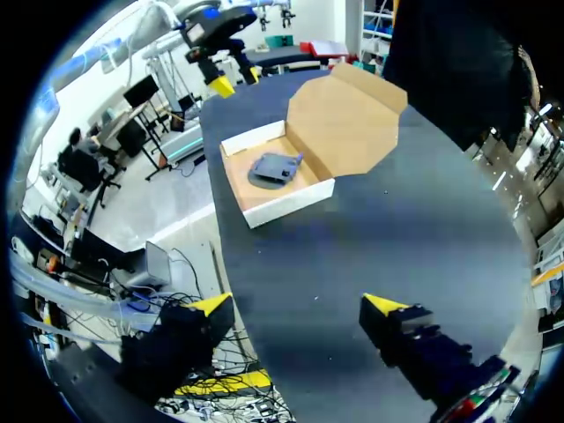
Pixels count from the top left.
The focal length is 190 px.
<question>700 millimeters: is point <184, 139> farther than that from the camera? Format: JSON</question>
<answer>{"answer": true}</answer>
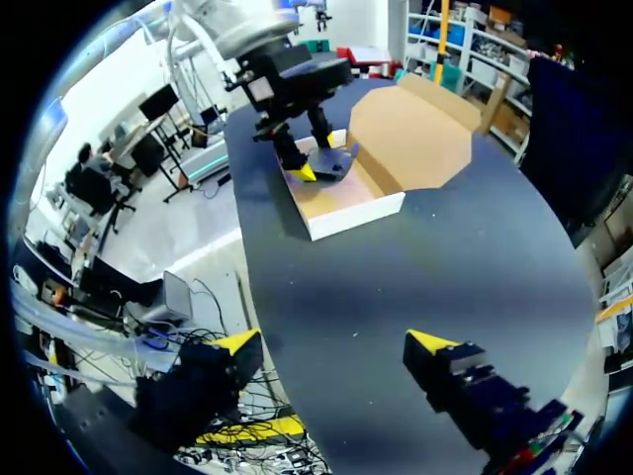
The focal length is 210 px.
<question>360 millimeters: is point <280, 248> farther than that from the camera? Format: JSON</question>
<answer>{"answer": false}</answer>
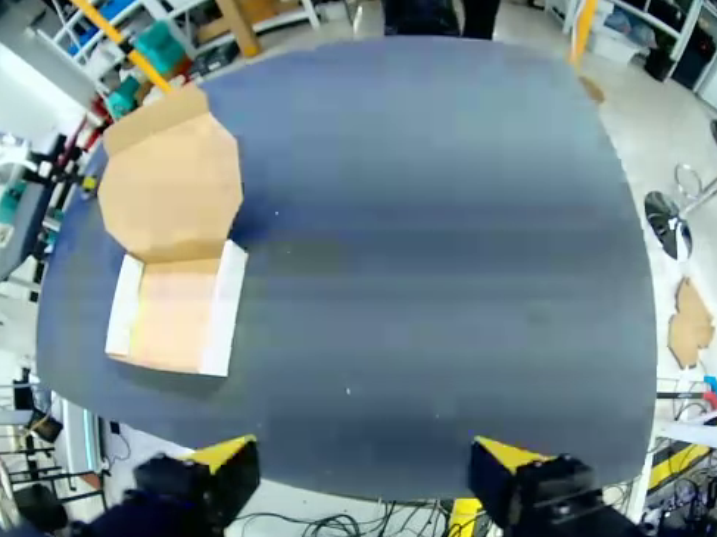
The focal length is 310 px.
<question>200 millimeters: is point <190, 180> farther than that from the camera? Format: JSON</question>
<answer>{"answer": true}</answer>
